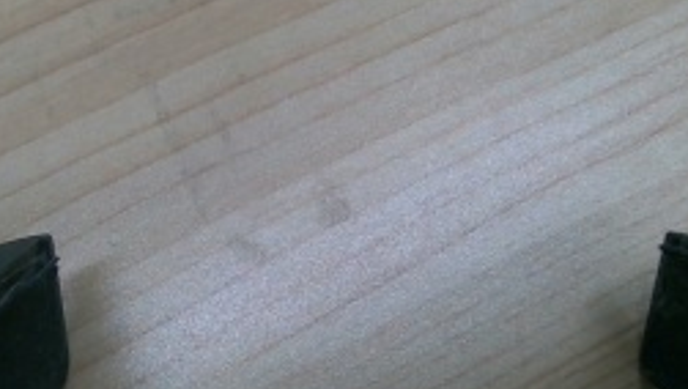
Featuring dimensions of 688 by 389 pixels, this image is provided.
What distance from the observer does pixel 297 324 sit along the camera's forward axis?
0.097 meters

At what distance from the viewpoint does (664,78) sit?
0.118 metres

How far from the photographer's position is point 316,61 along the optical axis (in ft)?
0.374

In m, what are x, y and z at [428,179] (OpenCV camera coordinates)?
(0.015, -0.003, 0.108)

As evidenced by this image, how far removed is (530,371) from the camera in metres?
0.097

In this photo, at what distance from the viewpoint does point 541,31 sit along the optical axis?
0.394ft

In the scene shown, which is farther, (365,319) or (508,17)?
(508,17)

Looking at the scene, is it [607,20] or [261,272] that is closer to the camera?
[261,272]

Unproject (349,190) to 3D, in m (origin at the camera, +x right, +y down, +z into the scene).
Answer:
(0.001, -0.001, 0.106)

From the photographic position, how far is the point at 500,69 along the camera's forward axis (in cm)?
11.6

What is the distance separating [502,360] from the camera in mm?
98

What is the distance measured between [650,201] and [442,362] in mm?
48

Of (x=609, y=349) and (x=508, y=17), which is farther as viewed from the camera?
(x=508, y=17)

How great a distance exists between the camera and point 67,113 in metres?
0.106

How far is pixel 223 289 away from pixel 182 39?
0.050m

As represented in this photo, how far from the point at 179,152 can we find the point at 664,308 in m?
0.080

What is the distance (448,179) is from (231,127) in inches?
1.58

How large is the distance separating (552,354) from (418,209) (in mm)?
32

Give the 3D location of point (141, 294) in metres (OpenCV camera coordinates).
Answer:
(-0.034, 0.017, 0.096)

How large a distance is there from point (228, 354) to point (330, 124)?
0.045 m

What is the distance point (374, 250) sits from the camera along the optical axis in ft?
0.336
